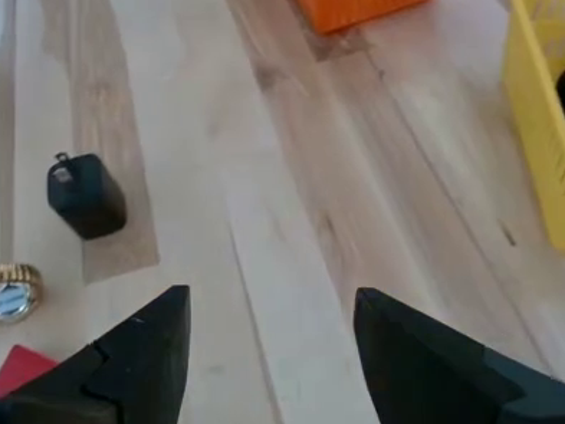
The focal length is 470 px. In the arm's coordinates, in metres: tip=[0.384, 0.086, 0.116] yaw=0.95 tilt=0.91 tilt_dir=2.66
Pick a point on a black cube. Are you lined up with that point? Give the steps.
Black cube: pixel (86, 197)
Where the gripper would land, going straight down: (302, 406)
Offset right in the image ~ -0.105 m
Offset up in the image ~ 0.102 m
Image right, in the arm's axes = (cos(yaw), sin(yaw)) = (cos(0.95), sin(0.95)) = (0.582, 0.813)
Image up, in the arm's axes = (-sin(yaw), cos(yaw)) = (-0.813, 0.582)
Move = offset right * image right + offset up * image up = -0.105 * (0.582, 0.813) + 0.102 * (-0.813, 0.582) = (-0.144, -0.026) m
New position = tip + move = (0.384, 0.086) + (-0.144, -0.026) = (0.240, 0.060) m
Length of the move = sqrt((-0.144)**2 + (-0.026)**2) = 0.146 m
Lined up (within 0.02 m)? 0.146 >= 0.02, so no
